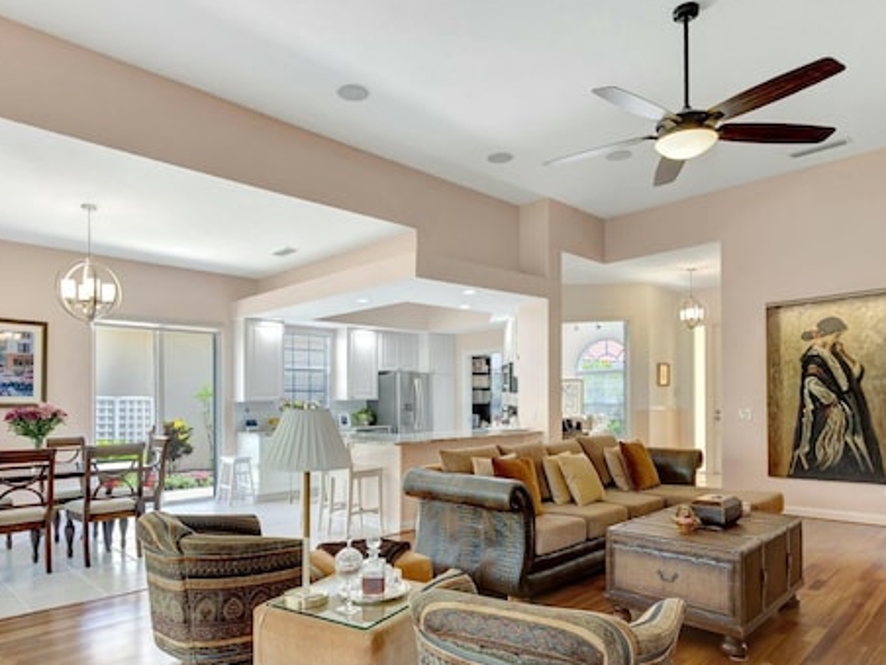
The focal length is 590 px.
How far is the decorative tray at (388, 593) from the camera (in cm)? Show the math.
Edge pixels: (349, 593), (411, 589)
Real size ≈ 25.4 cm
Size in pixels = √((411 − 349)² + (593 − 589)²) = 62 px
Depth = focal length × real size / size in pixels = 590 × 25.4 / 62 = 241.7 cm
